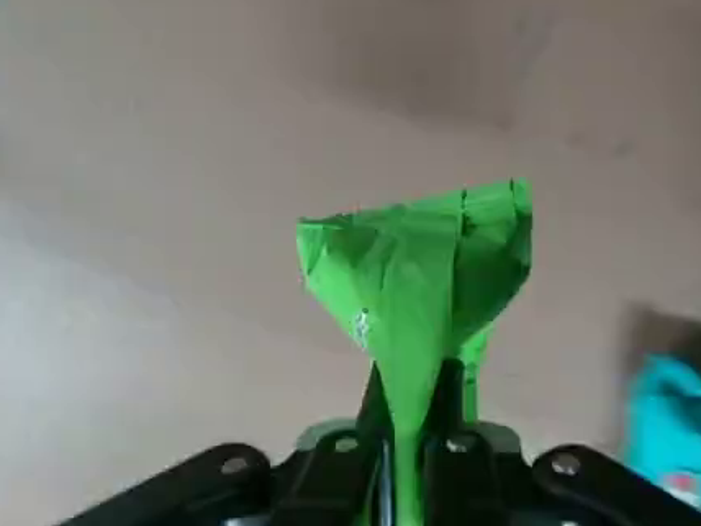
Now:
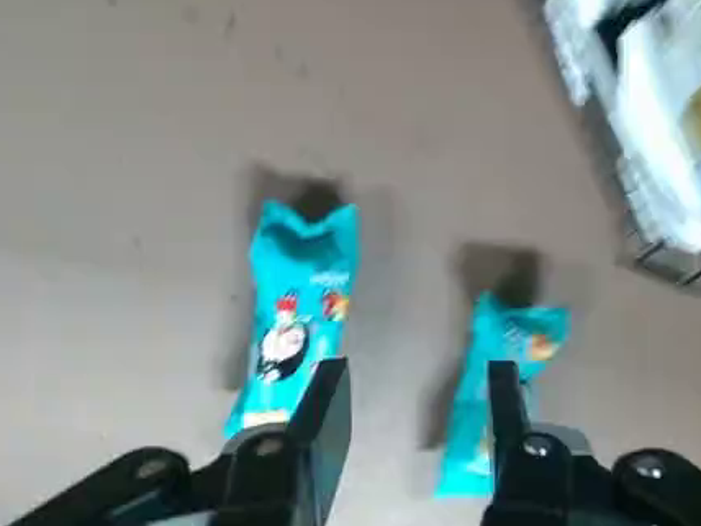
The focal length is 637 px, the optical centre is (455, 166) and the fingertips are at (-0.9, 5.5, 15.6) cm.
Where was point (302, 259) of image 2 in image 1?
[700, 432]
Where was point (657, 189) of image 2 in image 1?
out of view
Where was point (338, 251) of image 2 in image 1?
out of view
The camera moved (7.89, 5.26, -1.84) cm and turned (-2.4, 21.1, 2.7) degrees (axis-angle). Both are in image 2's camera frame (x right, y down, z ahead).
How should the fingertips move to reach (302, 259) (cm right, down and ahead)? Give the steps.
Same point in image 1: (700, 432)
Lens distortion: small
With the camera's turn undone = (700, 432) rotated by (2.4, -21.1, -2.7) degrees = (463, 378)
Parallax in x = 463 - 302 = 161 px
Pixels from centre = 463 - 455 = 8 px
Depth = (focal length · move right - pixels from centre · move ahead) / parallax = (637 · 7.89 - 8 · (-1.84)) / 161 = (5025.93 - (-14.72)) / 161 = 5040.65 / 161 = 31.3 cm
Right of the camera = (x - centre x) · depth / focal length = (302 - 455) · 31.3 / 637 = -7.5 cm
Down from the camera = (y - centre y) · depth / focal length = (259 - 166) · 31.3 / 637 = 4.6 cm
From the fingertips = (right, down, depth) - fingertips = (-7.5, 4.6, 31.3) - (-0.9, 5.5, 15.6) = (-6.6, -0.9, 15.7) cm
Would the fingertips close on that exact spot? no
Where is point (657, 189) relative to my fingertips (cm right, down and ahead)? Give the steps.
Same point in image 1: out of view, so can't triangulate
Depth by eye ≈ 34.5 cm
Right of the camera = (x - centre x) · depth / focal length = (657 - 455) · 34.5 / 637 = 10.9 cm
Down from the camera = (y - centre y) · depth / focal length = (189 - 166) · 34.5 / 637 = 1.2 cm
From the fingertips = (right, down, depth) - fingertips = (10.9, 1.2, 34.5) - (-0.9, 5.5, 15.6) = (11.8, -4.3, 18.9) cm
Would the fingertips close on that exact spot? no
